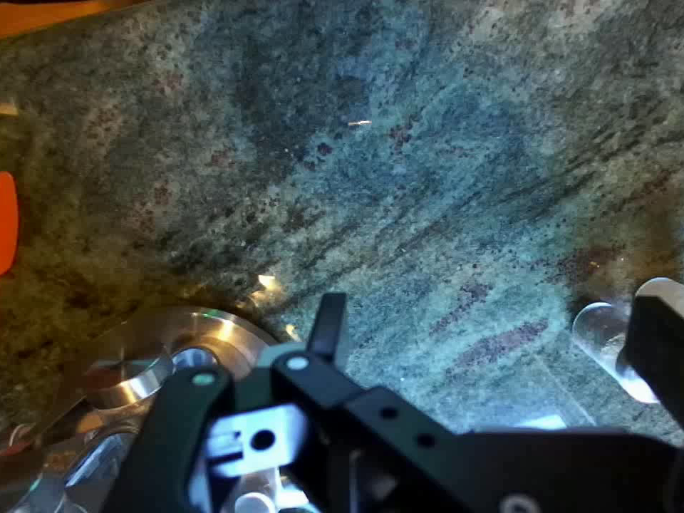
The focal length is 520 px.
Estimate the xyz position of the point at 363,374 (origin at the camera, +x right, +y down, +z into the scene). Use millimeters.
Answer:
(18, 96, 424)

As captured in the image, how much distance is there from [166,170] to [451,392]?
11.11 inches

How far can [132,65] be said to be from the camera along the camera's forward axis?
384 mm

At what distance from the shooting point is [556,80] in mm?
375

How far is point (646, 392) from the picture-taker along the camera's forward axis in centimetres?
34.1

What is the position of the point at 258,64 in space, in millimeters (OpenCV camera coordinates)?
(-59, -138, 381)

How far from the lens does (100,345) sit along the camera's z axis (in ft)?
1.36

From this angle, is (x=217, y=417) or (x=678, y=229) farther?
(x=678, y=229)

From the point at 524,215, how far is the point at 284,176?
0.19 metres

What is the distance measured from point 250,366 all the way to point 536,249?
23.8cm

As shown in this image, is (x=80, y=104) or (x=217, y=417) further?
(x=80, y=104)

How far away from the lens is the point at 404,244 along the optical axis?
40.4cm

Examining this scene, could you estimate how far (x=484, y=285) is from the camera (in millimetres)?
408

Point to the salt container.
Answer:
[675,299]

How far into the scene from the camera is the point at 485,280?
407mm

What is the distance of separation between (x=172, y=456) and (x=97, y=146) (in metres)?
0.36

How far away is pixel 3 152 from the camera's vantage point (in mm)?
399

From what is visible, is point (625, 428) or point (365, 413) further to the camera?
point (625, 428)
